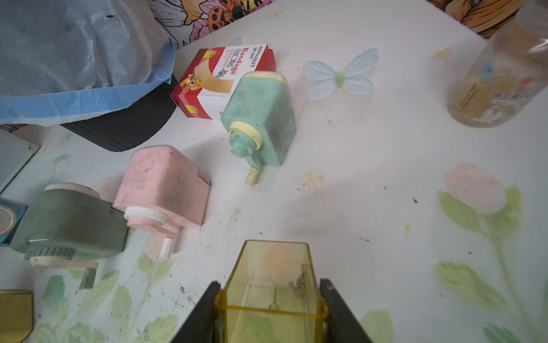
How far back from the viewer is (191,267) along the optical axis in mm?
212

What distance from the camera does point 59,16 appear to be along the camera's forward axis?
19.0 cm

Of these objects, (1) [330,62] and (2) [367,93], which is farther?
(1) [330,62]

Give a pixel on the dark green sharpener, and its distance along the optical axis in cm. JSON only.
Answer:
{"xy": [68, 223], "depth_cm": 19.6}

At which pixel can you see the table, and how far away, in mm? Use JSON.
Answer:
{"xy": [370, 142], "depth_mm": 216}

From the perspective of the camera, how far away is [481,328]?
13.6 cm

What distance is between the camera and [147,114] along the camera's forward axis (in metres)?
0.311

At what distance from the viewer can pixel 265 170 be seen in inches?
9.33

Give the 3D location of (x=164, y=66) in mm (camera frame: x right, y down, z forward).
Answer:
(-163, -164, 299)

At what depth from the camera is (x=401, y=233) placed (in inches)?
6.80

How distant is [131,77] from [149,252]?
21.7cm

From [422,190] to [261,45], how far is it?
260 millimetres

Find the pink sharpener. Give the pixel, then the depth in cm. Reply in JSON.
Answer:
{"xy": [163, 184], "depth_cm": 17.5}

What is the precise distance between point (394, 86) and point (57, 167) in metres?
0.581

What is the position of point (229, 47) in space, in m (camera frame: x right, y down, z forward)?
(-0.061, -0.187, 0.293)

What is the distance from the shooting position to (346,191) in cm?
20.1

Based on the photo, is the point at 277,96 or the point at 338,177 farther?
the point at 338,177

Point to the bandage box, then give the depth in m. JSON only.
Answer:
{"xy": [222, 77], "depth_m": 0.270}

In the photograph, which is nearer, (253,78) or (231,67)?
(253,78)

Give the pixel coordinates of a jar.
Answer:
(498, 80)

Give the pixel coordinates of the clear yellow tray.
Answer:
(275, 261)

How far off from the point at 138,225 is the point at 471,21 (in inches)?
20.47

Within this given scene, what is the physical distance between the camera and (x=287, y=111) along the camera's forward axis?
0.203 m
